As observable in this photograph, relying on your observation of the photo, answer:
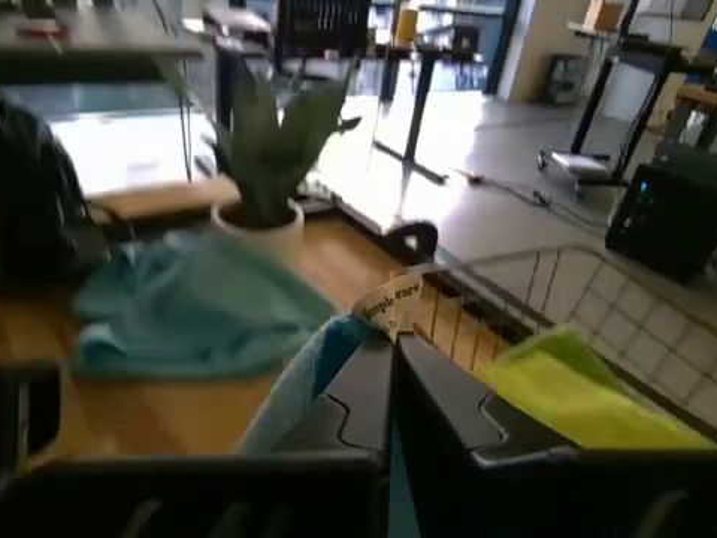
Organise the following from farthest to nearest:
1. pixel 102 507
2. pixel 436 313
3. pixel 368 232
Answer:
pixel 368 232, pixel 436 313, pixel 102 507

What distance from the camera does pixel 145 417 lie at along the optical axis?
36.6 cm

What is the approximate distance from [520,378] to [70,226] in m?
0.46

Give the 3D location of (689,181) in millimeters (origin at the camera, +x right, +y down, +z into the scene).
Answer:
(1616, -428, 2392)

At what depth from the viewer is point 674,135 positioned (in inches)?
118.96

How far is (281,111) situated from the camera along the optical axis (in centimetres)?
43.9

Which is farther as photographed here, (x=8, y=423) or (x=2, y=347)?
(x=2, y=347)

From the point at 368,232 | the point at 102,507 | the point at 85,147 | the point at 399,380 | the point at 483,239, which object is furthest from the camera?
the point at 85,147

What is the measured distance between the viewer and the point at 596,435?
315 millimetres

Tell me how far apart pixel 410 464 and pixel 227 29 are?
3.12m

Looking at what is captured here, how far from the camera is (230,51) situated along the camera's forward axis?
8.255 ft

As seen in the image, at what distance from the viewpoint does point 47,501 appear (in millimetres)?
35

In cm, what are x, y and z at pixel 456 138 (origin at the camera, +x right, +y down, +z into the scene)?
(77.9, -104.7, 390.1)

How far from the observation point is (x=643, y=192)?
2.54 meters

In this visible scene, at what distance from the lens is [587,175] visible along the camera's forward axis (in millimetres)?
3318

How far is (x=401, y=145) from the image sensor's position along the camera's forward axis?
350.3 cm

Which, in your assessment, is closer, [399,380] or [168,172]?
[399,380]

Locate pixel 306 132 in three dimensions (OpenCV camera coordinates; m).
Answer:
(-0.048, -0.127, 0.448)

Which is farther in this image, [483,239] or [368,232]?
[483,239]

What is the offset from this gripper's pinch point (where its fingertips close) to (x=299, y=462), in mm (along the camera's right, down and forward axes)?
(-12, -5, -74)

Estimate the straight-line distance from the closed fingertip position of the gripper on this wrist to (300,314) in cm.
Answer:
36.6

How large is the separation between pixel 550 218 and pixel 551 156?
82.2 cm

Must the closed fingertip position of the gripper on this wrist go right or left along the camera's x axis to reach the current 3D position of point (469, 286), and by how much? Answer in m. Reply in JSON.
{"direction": "right", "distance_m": 0.121}

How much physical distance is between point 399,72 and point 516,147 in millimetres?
1094

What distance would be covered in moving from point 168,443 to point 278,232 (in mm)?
223

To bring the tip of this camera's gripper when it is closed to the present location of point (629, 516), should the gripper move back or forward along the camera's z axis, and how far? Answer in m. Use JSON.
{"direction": "back", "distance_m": 0.073}

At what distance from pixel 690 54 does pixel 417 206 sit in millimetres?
1918
